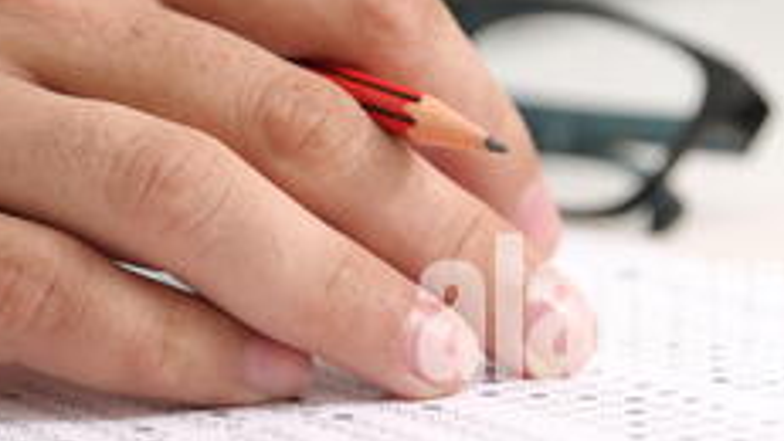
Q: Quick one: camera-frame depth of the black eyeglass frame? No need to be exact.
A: 587 millimetres.
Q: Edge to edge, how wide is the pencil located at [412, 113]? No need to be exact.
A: 7 millimetres.
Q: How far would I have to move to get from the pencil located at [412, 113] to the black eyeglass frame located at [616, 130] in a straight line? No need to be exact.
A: 150 millimetres.
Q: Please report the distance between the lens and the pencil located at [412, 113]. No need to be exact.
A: 441 millimetres.
